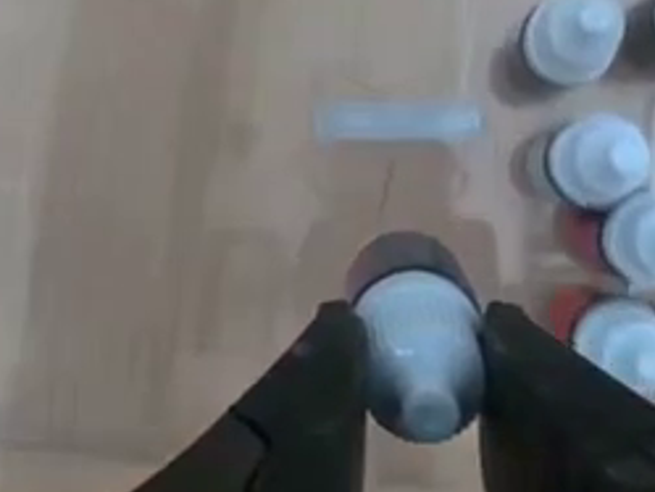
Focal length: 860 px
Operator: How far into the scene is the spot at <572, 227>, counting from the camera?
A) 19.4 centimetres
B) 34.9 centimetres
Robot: A
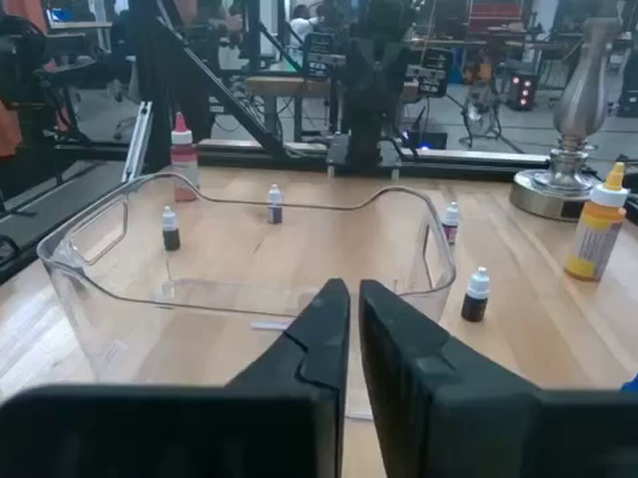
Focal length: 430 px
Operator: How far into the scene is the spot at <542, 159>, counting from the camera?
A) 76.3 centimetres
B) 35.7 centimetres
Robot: A
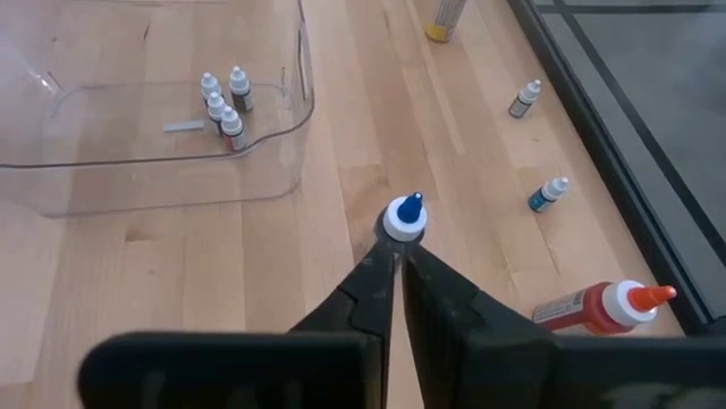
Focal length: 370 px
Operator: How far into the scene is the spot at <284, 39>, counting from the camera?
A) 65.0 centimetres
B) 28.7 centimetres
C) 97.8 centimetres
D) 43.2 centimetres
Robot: D
